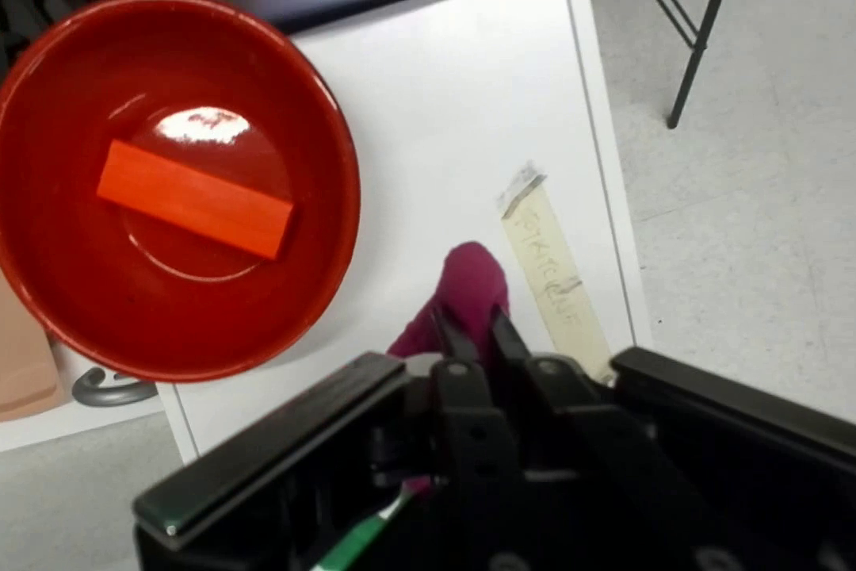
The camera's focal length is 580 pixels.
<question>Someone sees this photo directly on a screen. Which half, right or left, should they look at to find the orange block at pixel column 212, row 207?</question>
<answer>Left.</answer>
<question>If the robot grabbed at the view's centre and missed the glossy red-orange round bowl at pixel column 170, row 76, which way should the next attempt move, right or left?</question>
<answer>Left.</answer>
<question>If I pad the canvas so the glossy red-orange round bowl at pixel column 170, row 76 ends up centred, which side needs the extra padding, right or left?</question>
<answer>Left.</answer>
